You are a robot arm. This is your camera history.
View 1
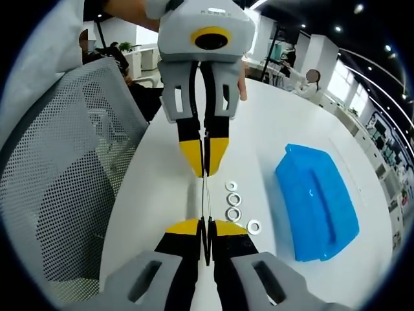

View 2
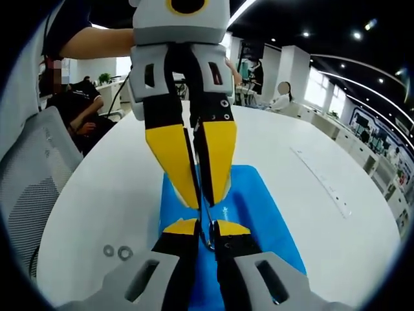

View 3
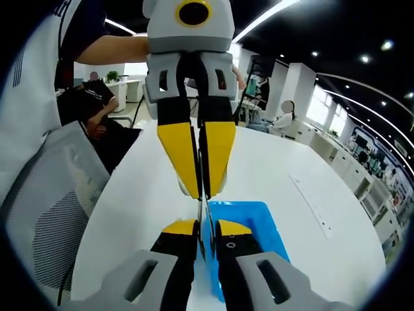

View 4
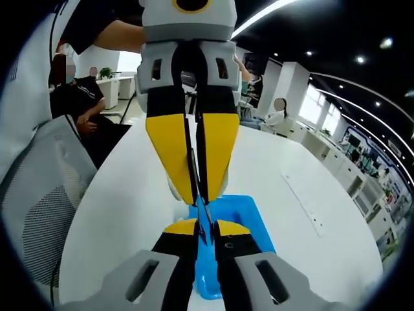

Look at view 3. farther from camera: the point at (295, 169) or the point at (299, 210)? the point at (295, 169)
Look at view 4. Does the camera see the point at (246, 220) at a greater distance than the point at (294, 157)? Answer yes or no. no
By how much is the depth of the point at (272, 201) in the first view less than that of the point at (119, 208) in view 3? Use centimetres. 4.3 cm
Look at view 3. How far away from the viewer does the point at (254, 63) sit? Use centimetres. about 154.8 cm
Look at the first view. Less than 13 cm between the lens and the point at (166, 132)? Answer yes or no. no
